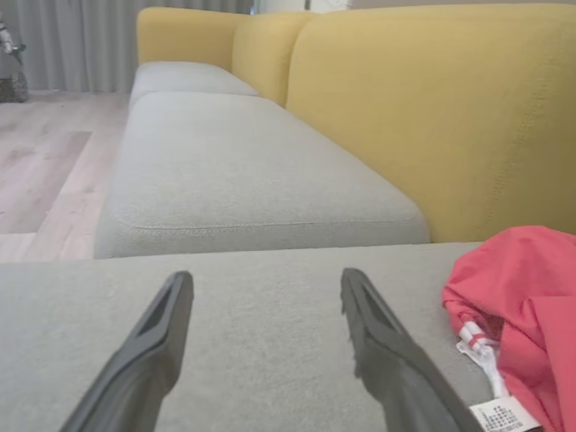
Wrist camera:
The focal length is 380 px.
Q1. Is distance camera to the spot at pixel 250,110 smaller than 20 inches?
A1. no

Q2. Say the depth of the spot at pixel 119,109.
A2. 104.6 inches

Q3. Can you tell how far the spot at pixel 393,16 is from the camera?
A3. 37.0 inches

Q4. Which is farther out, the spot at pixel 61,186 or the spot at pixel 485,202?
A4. the spot at pixel 61,186

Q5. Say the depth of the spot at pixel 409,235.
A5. 25.8 inches

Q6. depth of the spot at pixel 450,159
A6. 27.3 inches

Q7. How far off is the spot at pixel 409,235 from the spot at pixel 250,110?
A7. 27.8 inches

